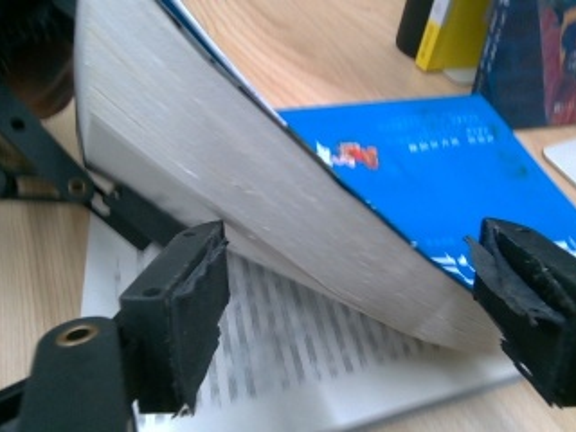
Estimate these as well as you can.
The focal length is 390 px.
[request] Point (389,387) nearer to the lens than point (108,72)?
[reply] No
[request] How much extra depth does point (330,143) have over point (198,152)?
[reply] 10.4 centimeters
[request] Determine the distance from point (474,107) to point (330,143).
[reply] 10.5 centimeters
